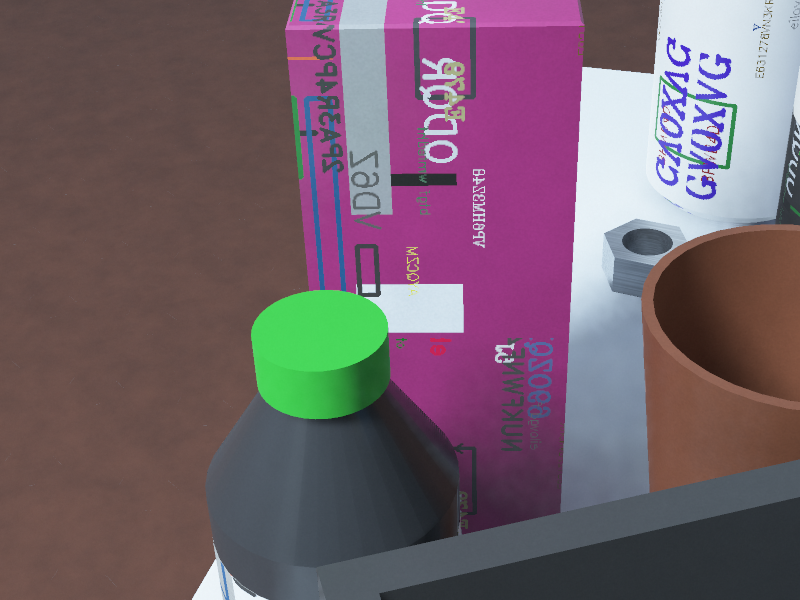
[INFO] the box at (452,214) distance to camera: 32.5 cm
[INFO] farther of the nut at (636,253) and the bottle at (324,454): the nut
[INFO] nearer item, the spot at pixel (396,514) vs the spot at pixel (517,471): the spot at pixel (396,514)
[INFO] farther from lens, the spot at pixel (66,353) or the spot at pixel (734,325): the spot at pixel (66,353)
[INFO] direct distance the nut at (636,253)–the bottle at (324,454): 29.5 cm
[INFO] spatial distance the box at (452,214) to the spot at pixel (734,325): 9.8 cm
